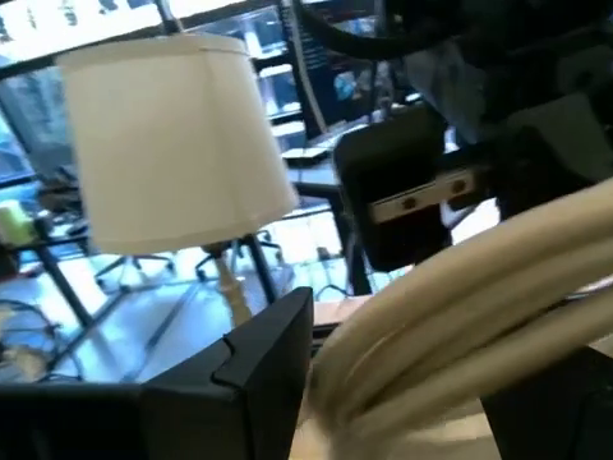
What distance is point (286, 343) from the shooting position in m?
0.079

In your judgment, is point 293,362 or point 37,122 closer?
point 293,362

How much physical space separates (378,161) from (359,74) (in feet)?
3.999

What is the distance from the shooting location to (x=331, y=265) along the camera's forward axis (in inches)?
111.71

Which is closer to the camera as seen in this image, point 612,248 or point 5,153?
point 612,248

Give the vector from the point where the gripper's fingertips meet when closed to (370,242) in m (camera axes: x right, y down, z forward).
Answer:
(0.005, -0.015, 0.056)

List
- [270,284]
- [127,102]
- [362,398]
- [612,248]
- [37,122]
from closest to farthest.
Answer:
[612,248]
[362,398]
[127,102]
[270,284]
[37,122]

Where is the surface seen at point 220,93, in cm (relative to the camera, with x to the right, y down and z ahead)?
(-8.9, -14.2, 44.4)

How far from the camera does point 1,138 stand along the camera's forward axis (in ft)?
11.465

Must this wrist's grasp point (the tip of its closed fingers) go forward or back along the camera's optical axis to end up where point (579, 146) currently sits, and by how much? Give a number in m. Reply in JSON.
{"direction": "forward", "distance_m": 0.025}

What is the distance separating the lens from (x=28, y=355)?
2.431 m

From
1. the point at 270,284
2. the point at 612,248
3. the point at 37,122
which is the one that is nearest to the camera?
the point at 612,248

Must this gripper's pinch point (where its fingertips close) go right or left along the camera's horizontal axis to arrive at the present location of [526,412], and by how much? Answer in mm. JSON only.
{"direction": "right", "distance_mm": 18}

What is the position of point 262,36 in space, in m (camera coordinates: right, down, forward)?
(-0.312, -1.401, 3.042)

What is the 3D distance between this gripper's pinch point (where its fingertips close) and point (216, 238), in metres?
0.353

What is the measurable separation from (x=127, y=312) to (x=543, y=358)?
11.091 feet

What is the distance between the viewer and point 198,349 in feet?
8.006

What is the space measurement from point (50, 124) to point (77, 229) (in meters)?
1.631

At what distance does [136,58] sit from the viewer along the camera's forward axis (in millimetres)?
419

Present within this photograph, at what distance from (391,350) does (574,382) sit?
0.031 meters

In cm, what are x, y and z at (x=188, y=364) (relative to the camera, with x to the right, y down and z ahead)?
(-1.9, 2.1, 6.7)

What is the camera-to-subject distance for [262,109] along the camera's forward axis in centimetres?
50.2

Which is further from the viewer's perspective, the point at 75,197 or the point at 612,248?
the point at 75,197

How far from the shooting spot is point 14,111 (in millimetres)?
3411

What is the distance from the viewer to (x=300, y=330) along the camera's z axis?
0.088m

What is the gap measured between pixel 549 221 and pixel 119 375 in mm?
2750

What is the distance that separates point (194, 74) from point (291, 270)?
2.532 m
